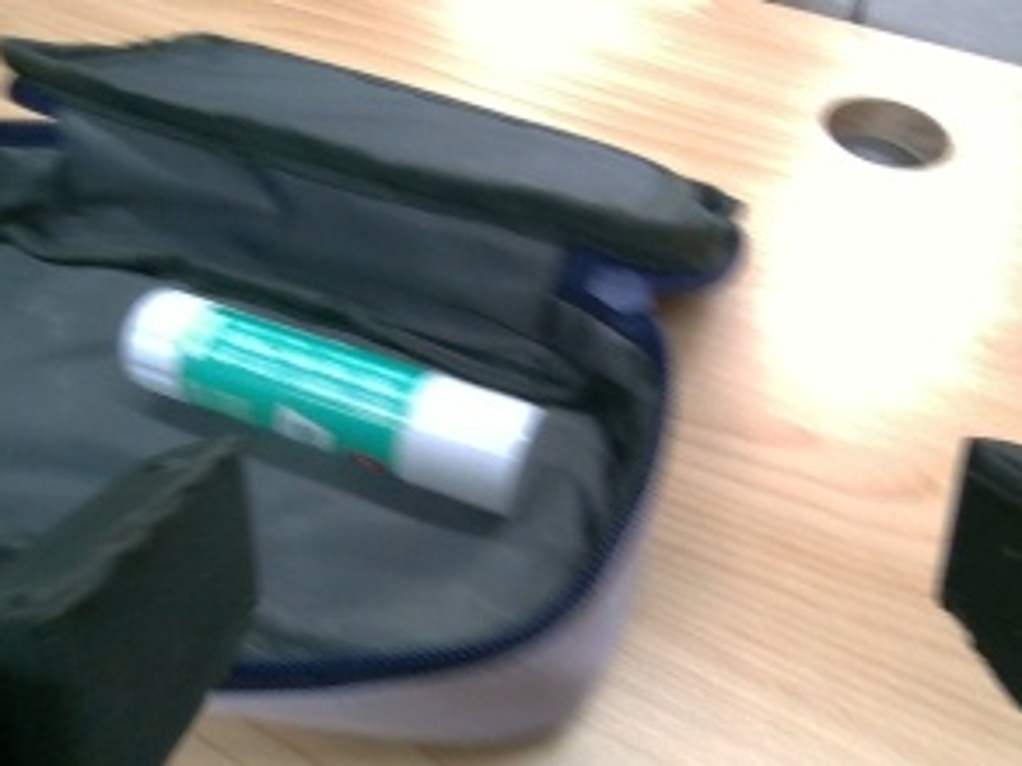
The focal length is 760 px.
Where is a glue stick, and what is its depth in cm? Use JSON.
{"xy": [327, 400], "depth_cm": 16.8}
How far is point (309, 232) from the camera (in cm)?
20.0
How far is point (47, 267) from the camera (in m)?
0.213
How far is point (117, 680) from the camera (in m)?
0.061
